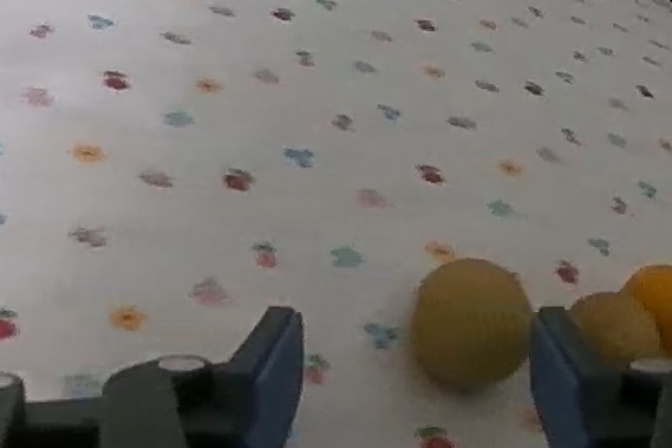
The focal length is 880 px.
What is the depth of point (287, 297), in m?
0.187
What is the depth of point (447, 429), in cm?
17.3
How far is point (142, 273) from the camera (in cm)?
17.5
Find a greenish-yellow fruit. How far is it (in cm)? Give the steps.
Pixel: (474, 312)
Endpoints: (463, 393), (478, 260)
Size in the image = sqrt((478 - 463)**2 + (393 - 260)**2) = 134 px
True size ~ 2.8 cm
Depth = focal length * true size / size in the image = 880 * 2.8 / 134 = 18.4 cm
